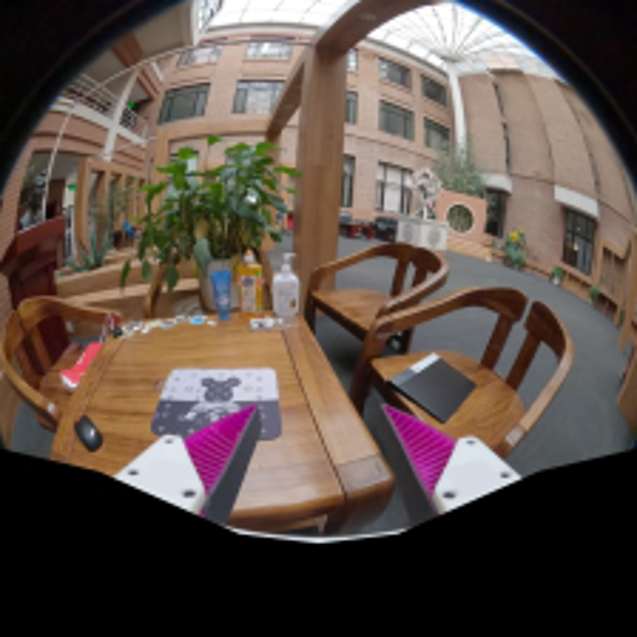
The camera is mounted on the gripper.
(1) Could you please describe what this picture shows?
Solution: A gripper with pink-ridged fingers reaches toward a wooden table holding a mouse, a patterned mat, bottles and a leafy plant, with wooden chairs around it in a brick-walled atrium under a glass roof.
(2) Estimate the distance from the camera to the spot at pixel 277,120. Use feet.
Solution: 10.3 feet.
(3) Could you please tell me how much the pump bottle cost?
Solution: I'm sorry, but the photo doesn't show what the pump bottle cost.
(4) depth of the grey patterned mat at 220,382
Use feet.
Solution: 1.6 feet.
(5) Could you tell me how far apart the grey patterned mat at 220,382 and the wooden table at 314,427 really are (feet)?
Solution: 0.7 feet.
